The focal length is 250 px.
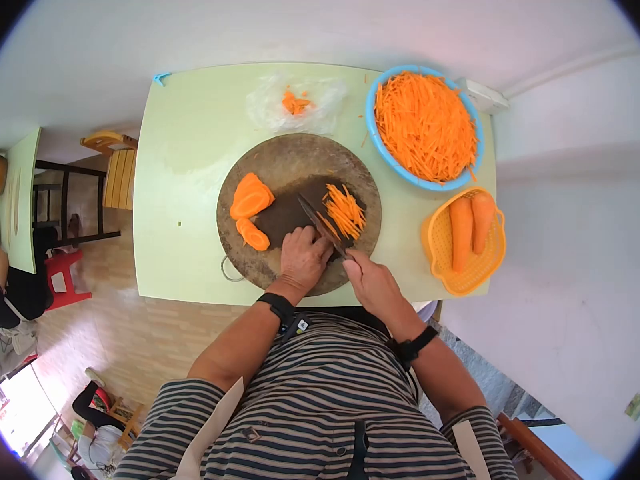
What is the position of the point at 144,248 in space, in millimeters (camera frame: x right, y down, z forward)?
(-426, 21, 489)

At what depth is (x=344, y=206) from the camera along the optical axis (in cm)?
48.5

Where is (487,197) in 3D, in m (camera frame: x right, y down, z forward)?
(0.382, -0.097, 0.462)

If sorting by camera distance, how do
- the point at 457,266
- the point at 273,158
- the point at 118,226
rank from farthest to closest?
the point at 118,226, the point at 457,266, the point at 273,158

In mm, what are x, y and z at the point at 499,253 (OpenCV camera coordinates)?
(444, 34, 492)

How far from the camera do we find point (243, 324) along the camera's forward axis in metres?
0.339

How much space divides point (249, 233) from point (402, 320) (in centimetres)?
31.9

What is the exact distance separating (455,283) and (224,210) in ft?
1.808

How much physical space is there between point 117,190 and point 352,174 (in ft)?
3.597

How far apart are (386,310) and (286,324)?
0.169m

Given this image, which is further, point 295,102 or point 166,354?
point 166,354

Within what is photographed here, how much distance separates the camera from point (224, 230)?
474 mm

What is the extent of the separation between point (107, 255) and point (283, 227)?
4.360ft

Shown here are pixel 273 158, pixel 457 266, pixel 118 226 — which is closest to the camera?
pixel 273 158

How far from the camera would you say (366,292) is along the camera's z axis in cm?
39.3

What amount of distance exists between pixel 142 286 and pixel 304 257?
43.0 centimetres

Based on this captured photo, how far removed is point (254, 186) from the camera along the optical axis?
0.438m

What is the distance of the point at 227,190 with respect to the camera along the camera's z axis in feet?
1.521

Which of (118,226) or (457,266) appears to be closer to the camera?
(457,266)

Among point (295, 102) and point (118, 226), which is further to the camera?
point (118, 226)

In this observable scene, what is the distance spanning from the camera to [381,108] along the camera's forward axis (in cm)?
41.9

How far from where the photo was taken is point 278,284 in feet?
1.429

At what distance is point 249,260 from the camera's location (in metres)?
0.483
